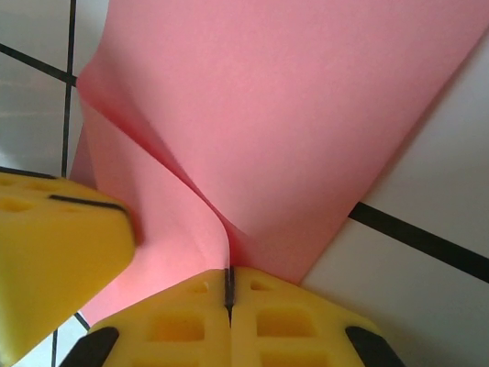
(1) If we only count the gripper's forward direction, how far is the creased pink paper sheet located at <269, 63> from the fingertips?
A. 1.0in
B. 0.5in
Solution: B
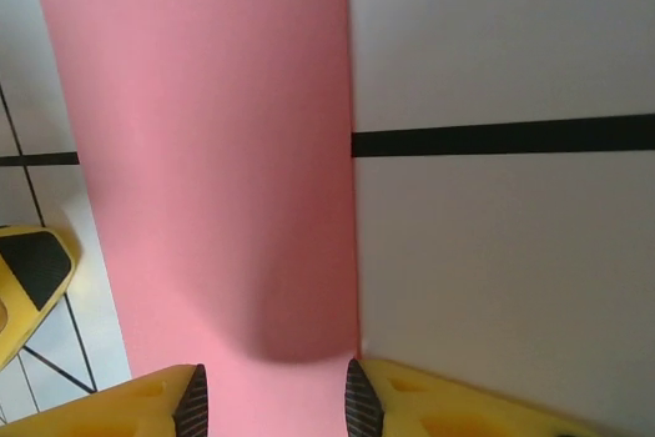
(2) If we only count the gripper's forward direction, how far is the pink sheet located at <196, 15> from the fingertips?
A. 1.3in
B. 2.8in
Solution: A
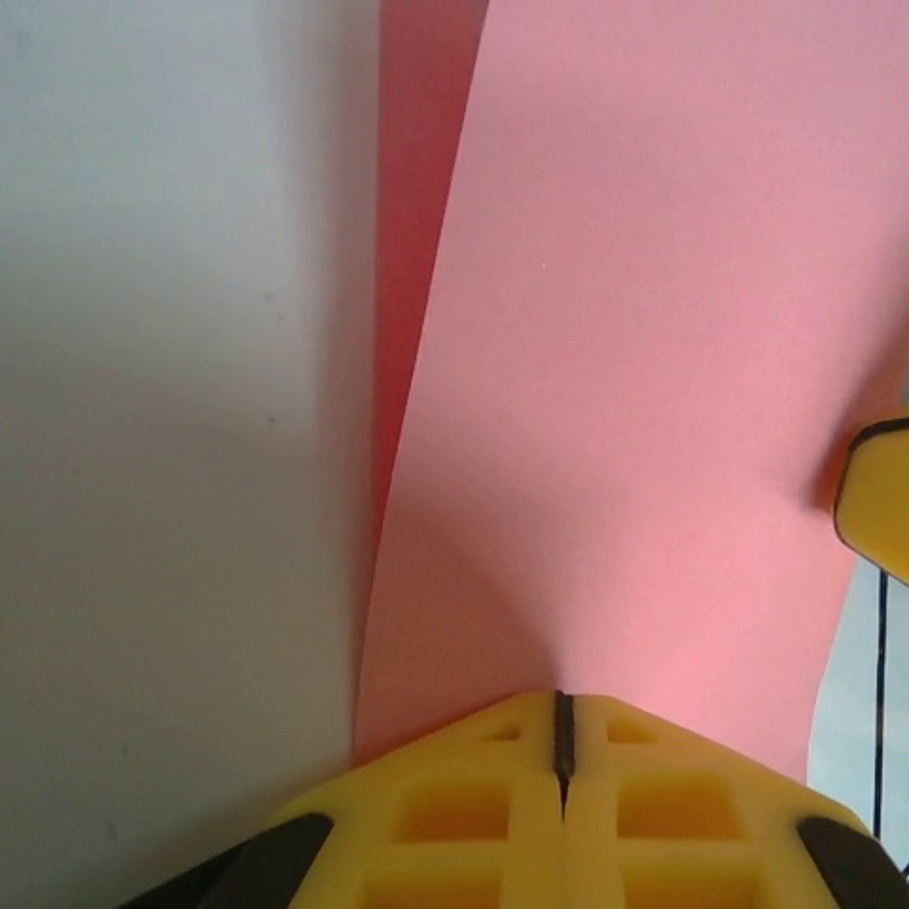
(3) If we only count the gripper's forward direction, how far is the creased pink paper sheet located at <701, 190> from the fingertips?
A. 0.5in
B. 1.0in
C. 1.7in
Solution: C
